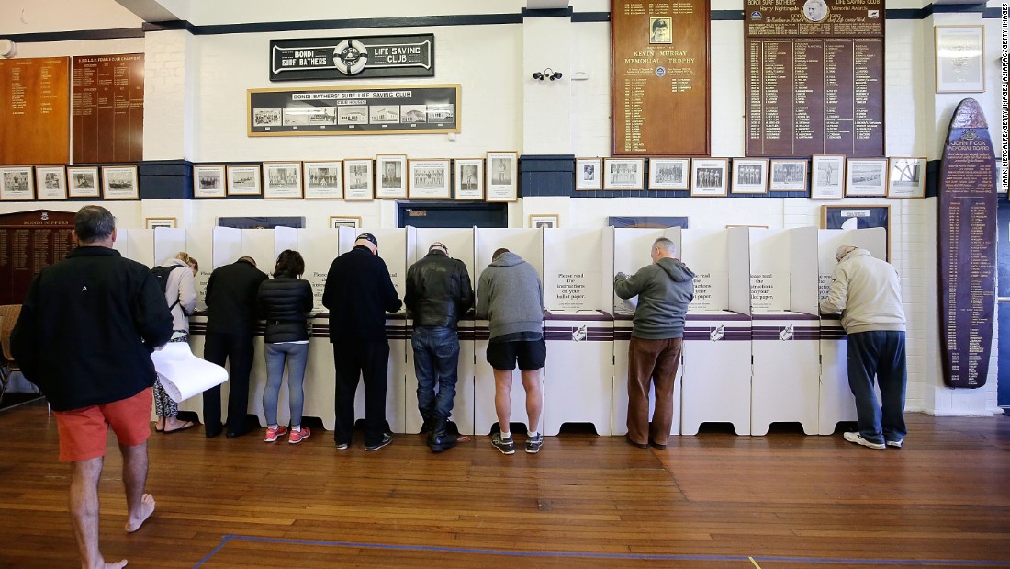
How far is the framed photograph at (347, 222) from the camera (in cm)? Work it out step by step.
Opposite edges: (329, 221), (361, 222)
Physical span ≈ 37.7 cm
Span in the image = sqrt((361 - 329)^2 + (222 - 221)^2) = 32 px
Focal length ≈ 460 px
Distance from the camera = focal length * physical span / span in the image = 460 * 37.7 / 32 = 541.9 cm
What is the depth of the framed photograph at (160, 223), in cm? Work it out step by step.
Opposite edges: (145, 223), (176, 222)
Physical span ≈ 36.2 cm
Span in the image = sqrt((176 - 145)^2 + (223 - 222)^2) = 31 px
Distance from the camera = focal length * physical span / span in the image = 460 * 36.2 / 31 = 537.2 cm
